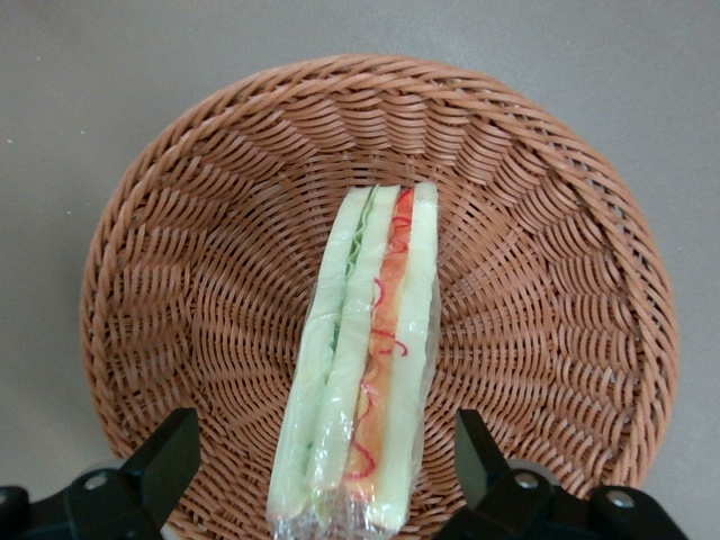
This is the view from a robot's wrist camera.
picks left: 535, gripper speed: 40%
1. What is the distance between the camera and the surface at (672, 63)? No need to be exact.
9 inches
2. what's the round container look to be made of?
It looks like woven wicker or a similar wicker-style strand.
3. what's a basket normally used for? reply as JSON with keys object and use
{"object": "basket", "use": "holding or carrying items"}
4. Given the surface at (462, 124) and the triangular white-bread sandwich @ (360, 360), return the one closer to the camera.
The triangular white-bread sandwich @ (360, 360)
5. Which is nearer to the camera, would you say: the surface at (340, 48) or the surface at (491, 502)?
The surface at (491, 502)
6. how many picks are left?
535 picks
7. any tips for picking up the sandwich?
Grip it gently by the sides so the soft bread and filling don't get squashed.
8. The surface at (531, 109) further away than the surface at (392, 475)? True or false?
True
